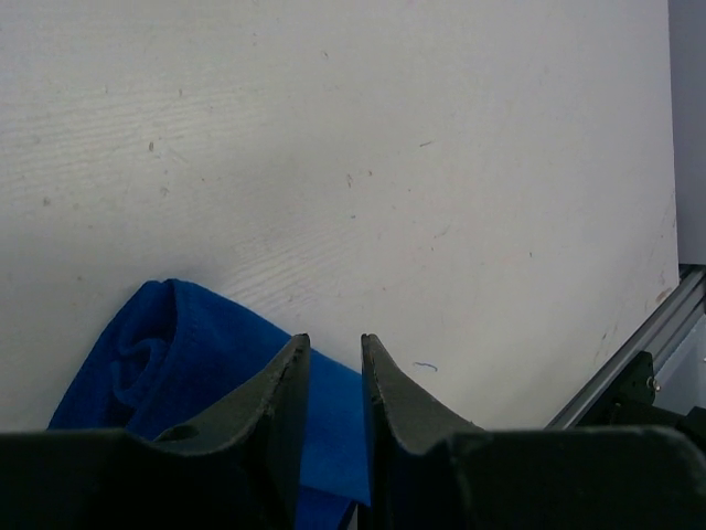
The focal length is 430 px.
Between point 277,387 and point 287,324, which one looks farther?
point 287,324

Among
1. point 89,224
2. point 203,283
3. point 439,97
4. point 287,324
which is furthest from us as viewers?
point 439,97

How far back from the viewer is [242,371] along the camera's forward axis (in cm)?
17.3

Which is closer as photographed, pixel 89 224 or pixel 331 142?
pixel 89 224

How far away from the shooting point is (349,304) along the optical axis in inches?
9.71

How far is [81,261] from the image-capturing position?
0.551ft

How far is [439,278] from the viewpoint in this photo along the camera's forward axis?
288 mm

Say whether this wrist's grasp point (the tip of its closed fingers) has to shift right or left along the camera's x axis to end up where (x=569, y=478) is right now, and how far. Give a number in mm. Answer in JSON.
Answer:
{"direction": "right", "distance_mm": 24}

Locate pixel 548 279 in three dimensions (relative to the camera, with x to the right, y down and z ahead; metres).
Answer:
(0.162, 0.010, 0.368)

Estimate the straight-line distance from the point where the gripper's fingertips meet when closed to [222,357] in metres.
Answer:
0.051

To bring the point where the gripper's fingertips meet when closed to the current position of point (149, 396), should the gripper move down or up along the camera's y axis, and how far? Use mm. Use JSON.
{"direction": "down", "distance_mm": 22}

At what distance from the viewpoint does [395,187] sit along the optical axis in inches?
10.18

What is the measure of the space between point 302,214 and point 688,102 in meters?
0.554

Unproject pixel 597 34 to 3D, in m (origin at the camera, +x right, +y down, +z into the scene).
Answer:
(0.211, -0.208, 0.378)

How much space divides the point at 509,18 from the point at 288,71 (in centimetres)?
18.9

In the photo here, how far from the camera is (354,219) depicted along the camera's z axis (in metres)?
0.243

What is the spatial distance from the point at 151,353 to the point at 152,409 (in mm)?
21

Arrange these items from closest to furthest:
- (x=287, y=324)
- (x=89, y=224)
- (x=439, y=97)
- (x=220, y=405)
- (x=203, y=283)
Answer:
(x=220, y=405)
(x=89, y=224)
(x=203, y=283)
(x=287, y=324)
(x=439, y=97)

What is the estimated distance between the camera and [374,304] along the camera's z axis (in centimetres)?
25.7

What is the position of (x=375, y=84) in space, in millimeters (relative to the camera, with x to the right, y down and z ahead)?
(9, -104, 242)

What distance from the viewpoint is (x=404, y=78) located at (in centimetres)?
25.5

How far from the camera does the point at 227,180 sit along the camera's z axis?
0.199 meters

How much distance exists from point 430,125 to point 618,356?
0.359 m

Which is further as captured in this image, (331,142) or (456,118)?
(456,118)

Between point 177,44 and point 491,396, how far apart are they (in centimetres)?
30.8

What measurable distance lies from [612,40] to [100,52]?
42.6cm

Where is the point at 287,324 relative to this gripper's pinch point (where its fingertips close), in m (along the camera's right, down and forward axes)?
(-0.030, 0.005, 0.077)
